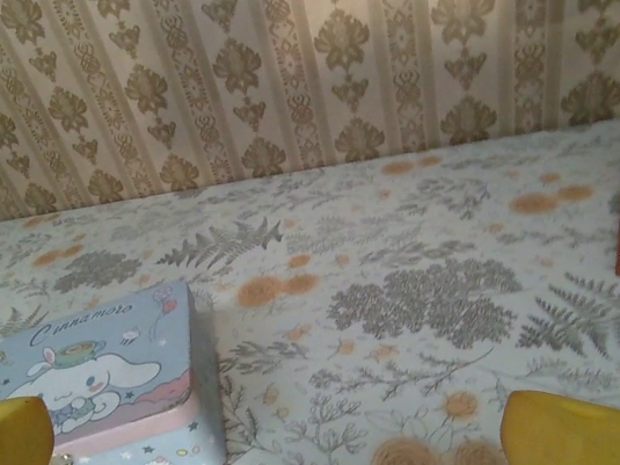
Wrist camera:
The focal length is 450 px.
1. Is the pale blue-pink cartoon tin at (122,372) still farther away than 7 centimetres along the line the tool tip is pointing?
yes
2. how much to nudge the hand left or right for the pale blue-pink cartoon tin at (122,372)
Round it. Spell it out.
nine centimetres to the left
